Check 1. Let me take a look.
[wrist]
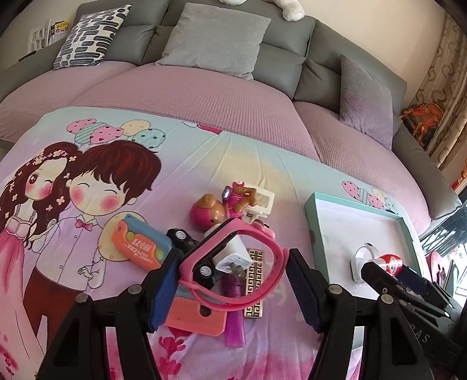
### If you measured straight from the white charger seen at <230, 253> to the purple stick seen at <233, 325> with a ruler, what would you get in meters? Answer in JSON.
{"answer_m": 0.073}

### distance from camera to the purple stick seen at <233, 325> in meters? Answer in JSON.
{"answer_m": 0.150}

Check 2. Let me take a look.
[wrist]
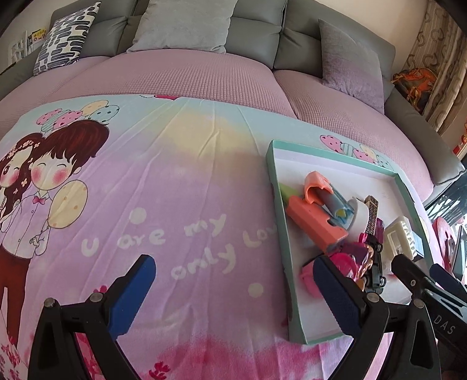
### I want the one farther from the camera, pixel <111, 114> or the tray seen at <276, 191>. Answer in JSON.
{"answer": "pixel <111, 114>"}

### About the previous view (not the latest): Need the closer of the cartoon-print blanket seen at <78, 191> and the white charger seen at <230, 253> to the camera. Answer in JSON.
{"answer": "white charger"}

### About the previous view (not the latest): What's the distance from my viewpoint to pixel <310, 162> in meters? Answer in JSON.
{"answer_m": 0.394}

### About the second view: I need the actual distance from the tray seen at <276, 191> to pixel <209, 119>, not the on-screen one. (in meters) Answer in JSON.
{"answer_m": 0.167}

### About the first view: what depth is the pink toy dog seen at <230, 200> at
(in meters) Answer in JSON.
{"answer_m": 0.216}

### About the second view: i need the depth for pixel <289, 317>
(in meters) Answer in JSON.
{"answer_m": 0.134}

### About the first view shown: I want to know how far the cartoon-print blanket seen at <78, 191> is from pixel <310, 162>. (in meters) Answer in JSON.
{"answer_m": 0.432}

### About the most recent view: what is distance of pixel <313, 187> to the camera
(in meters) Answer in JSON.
{"answer_m": 0.194}

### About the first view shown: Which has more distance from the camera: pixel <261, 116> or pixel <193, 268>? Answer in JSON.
{"answer": "pixel <261, 116>"}

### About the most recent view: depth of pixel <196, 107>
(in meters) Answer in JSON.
{"answer_m": 0.309}

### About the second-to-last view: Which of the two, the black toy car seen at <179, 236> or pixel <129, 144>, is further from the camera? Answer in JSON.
{"answer": "pixel <129, 144>"}

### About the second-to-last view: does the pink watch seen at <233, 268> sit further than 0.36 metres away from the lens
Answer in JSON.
{"answer": false}

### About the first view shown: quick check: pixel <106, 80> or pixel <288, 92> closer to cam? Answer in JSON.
{"answer": "pixel <106, 80>"}

